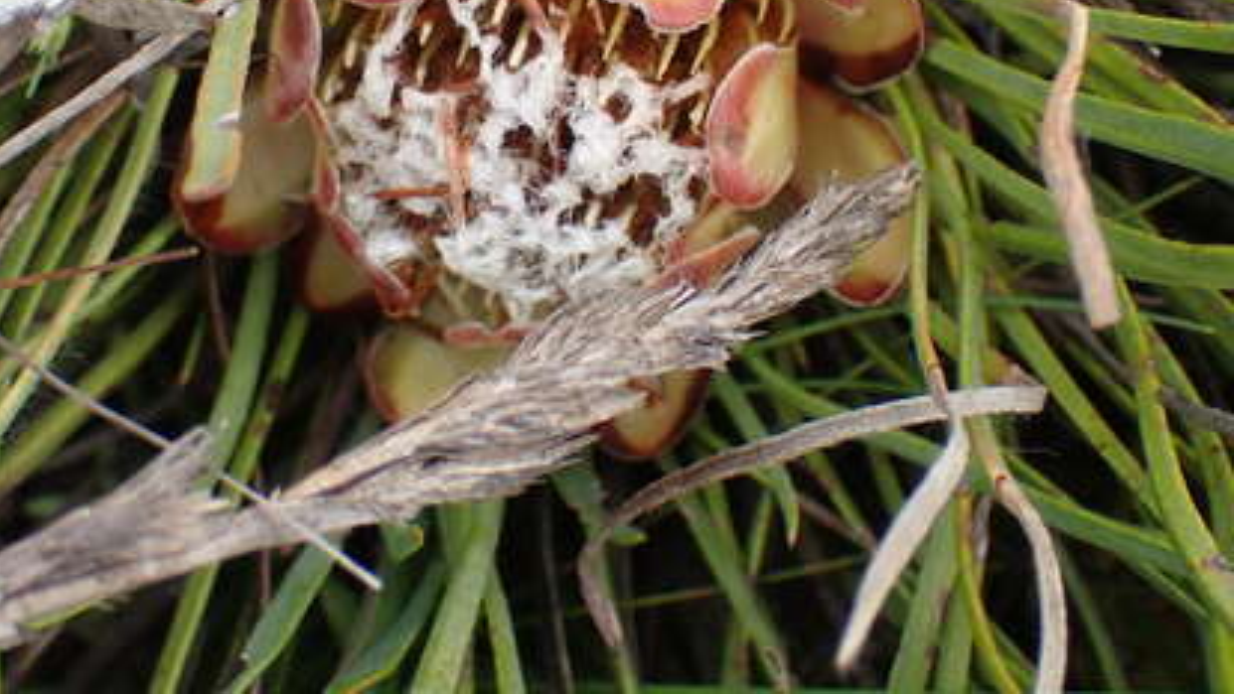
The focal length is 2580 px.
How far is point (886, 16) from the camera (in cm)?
22.7
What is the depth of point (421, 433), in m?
0.195
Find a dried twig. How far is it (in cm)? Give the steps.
Pixel: (794, 451)
Endpoints: (579, 564), (1032, 385)
Size in pixels = √((1032 - 579)² + (564 - 385)²) = 487 px
Actual size ≈ 3.9 cm
Distance from the camera = focal length × actual size / size in pixels = 2580 × 3.9 / 487 = 20.7 cm
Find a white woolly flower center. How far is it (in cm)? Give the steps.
Pixel: (508, 180)
Endpoints: (332, 123), (693, 204)
Size in pixels = √((693 - 332)² + (204 - 123)²) = 370 px
Actual size ≈ 3.3 cm
Distance from the camera = focal length × actual size / size in pixels = 2580 × 3.3 / 370 = 23.0 cm
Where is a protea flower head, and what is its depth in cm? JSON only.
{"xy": [552, 43], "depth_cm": 22.4}
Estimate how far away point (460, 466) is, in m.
0.193
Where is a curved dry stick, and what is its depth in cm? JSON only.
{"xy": [108, 84], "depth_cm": 21.6}
